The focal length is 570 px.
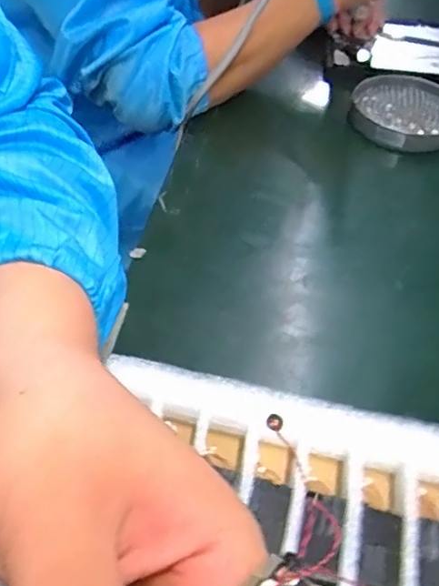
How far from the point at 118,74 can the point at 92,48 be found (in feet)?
0.11

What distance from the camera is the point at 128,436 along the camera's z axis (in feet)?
0.49

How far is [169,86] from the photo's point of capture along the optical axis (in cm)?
56.0

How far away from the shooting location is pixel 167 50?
1.861 ft

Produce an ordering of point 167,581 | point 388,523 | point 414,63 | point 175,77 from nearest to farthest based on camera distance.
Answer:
point 167,581, point 388,523, point 175,77, point 414,63

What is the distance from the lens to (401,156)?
0.60 m

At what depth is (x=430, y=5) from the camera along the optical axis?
106.5cm

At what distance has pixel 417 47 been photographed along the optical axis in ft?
2.47

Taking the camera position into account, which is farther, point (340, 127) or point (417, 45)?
point (417, 45)

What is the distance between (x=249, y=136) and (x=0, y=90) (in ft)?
1.18

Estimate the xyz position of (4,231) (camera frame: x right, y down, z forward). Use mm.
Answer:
(-89, -25, 232)

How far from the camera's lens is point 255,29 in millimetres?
677

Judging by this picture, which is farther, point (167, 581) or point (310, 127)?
point (310, 127)

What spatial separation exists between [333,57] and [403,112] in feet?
0.40

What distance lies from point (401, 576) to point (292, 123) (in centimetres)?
51.6

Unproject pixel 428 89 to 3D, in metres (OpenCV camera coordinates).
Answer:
(0.234, -0.229, 0.660)

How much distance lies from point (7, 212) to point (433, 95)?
0.56 m

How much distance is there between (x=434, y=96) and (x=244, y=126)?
0.21 m

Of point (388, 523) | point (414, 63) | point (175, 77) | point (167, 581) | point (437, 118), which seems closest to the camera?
point (167, 581)

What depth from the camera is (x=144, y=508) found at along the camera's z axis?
0.14 m

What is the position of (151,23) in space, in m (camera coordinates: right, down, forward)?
(-0.068, -0.267, 0.565)

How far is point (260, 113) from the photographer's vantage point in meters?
0.67

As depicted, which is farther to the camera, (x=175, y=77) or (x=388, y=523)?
(x=175, y=77)
